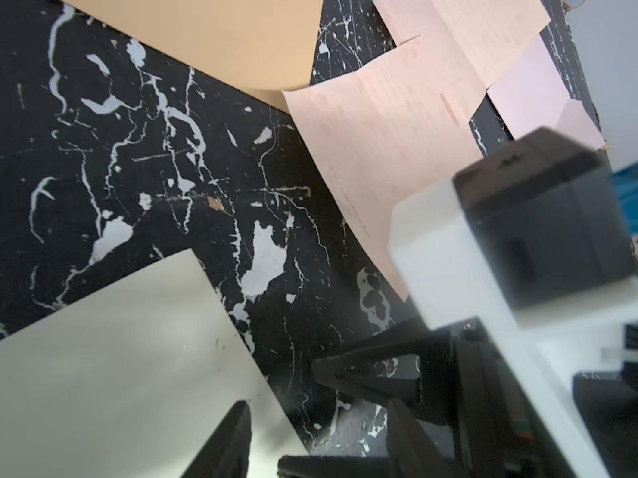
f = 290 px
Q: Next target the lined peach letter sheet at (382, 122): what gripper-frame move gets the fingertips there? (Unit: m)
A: 0.050 metres right, 0.070 metres up and 0.190 metres forward
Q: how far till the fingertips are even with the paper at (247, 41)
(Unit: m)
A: around 0.161 metres
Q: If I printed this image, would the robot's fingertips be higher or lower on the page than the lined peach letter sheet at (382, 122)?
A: lower
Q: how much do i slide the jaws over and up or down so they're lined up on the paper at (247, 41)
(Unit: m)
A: 0.047 metres left and 0.117 metres up
